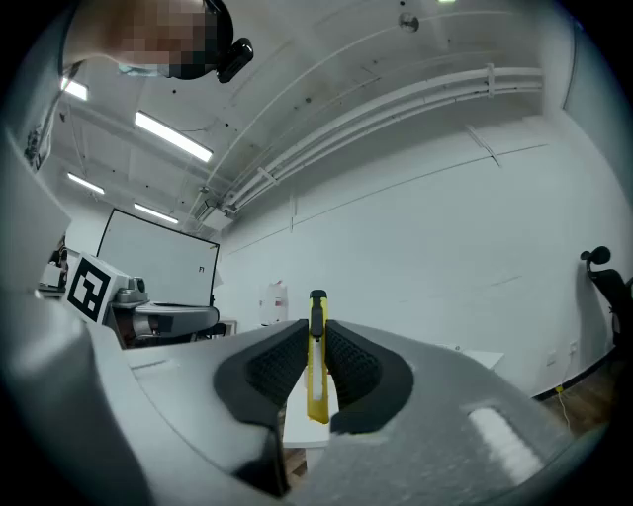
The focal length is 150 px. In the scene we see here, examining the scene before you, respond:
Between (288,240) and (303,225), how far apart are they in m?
0.288

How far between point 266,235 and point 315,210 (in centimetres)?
96.1

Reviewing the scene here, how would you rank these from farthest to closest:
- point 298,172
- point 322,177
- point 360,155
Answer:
point 298,172 > point 322,177 > point 360,155

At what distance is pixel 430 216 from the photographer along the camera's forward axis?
1024 mm

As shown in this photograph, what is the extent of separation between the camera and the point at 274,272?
196.1 centimetres

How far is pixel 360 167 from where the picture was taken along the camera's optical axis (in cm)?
157.9

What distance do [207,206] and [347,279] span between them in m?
3.012

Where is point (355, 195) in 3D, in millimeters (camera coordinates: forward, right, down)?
(1521, 413, -585)

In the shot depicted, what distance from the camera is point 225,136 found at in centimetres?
186.8

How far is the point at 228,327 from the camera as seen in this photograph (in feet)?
6.944

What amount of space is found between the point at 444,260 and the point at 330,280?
0.982 metres

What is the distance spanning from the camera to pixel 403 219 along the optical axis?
3.809 feet

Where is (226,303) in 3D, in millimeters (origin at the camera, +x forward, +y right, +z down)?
(2601, -1784, 1078)

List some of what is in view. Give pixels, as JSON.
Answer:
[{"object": "yellow utility knife", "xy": [316, 368]}]

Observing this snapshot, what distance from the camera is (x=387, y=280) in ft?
3.679

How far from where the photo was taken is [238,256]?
2741 millimetres

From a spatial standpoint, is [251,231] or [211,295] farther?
[251,231]

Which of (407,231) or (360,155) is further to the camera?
(360,155)
